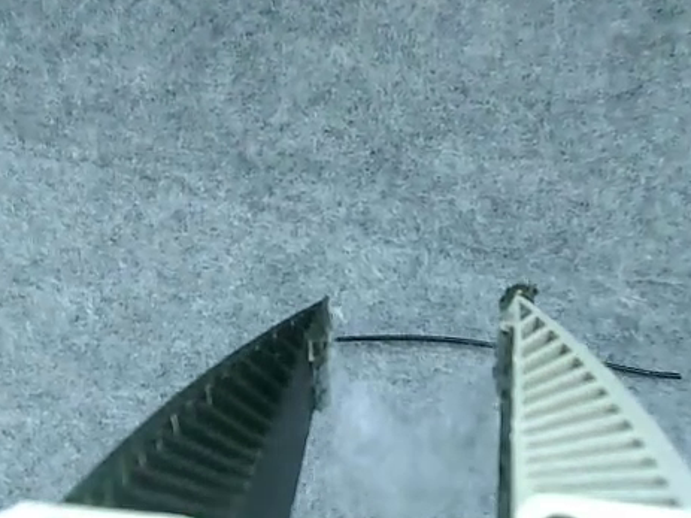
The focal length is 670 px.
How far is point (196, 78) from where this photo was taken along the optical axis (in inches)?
8.68

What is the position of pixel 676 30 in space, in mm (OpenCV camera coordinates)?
(94, -65, 189)

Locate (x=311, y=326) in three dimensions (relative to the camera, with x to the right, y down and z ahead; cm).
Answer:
(-0.6, 1.3, 12.8)

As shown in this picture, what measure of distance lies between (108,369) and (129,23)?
0.394 feet

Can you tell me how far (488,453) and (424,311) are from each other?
49 millimetres

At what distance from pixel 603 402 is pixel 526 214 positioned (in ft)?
0.369

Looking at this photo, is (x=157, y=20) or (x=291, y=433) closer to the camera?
(x=291, y=433)

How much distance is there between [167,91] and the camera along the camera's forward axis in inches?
8.78

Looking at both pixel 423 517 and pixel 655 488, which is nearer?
pixel 655 488

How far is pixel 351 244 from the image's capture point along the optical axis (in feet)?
0.715

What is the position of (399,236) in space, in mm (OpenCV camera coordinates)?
(17, -7, 214)

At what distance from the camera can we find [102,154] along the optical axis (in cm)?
23.1

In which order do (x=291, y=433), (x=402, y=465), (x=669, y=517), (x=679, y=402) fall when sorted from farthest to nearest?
(x=402, y=465), (x=679, y=402), (x=291, y=433), (x=669, y=517)

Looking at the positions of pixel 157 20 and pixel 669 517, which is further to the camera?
pixel 157 20

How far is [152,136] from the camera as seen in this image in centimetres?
22.7

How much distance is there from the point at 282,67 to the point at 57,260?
106 millimetres

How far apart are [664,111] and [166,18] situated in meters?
0.158

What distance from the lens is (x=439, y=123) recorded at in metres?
0.207

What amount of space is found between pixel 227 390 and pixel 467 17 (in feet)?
0.467

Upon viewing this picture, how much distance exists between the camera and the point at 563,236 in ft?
0.669

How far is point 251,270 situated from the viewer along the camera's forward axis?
0.226 metres

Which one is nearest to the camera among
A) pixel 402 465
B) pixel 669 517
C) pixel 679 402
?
pixel 669 517

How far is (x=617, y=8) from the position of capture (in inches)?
7.54
